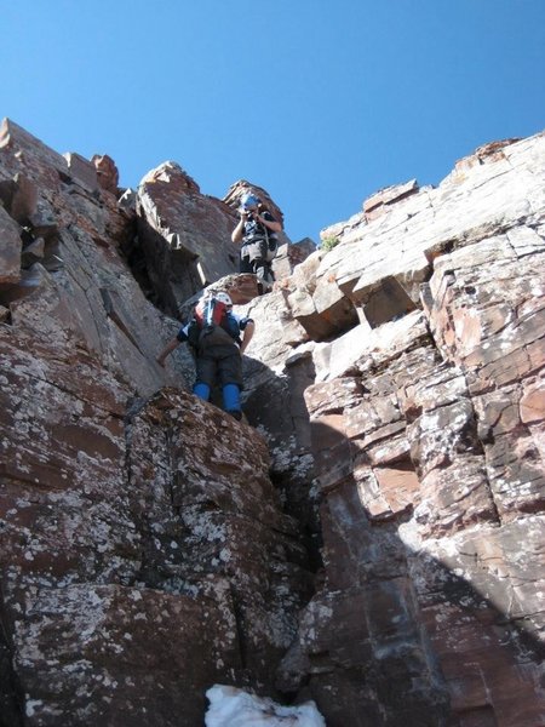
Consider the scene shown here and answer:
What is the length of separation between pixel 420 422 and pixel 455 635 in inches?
64.4

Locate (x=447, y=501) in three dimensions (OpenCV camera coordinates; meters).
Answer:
(1.19, 0.94, 5.25)

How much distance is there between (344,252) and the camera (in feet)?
29.3

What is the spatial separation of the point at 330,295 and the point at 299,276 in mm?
1999

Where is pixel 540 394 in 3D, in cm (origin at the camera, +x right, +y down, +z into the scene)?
(181, 21, 520)

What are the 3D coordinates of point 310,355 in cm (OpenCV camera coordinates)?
(44, -9, 894)

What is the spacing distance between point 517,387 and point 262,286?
27.3 feet

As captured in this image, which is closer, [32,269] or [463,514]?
[463,514]

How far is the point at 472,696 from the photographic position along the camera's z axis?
453cm

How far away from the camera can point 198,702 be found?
481 cm

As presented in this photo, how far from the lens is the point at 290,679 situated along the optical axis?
5.43 m

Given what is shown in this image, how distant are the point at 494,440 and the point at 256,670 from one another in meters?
2.31

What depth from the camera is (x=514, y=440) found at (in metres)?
5.20

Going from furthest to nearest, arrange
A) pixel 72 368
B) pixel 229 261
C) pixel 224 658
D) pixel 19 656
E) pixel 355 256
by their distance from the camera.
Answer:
pixel 229 261
pixel 355 256
pixel 72 368
pixel 224 658
pixel 19 656

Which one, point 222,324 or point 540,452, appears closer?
point 540,452

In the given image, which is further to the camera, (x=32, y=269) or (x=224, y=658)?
(x=32, y=269)

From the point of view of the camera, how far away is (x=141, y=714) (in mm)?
4461

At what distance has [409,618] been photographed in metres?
5.24

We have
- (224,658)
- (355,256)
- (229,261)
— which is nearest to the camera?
(224,658)

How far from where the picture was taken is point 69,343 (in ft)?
22.7

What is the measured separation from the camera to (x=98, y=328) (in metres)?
7.98

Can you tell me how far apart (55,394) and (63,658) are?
7.14ft

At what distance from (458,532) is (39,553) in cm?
273
